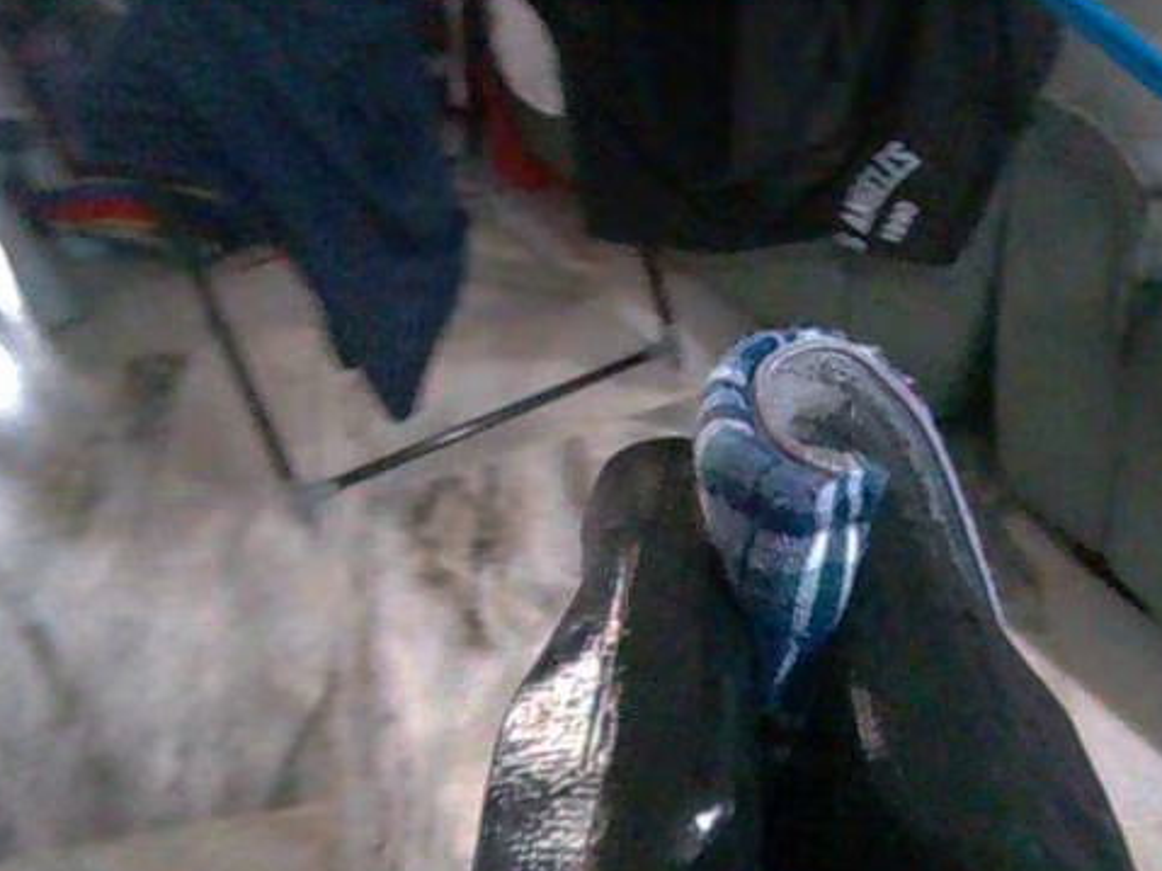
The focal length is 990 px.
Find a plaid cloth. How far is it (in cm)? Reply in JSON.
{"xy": [787, 515], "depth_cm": 6.5}
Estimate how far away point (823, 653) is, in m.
0.066
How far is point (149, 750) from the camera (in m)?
0.950
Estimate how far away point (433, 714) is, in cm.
96.1
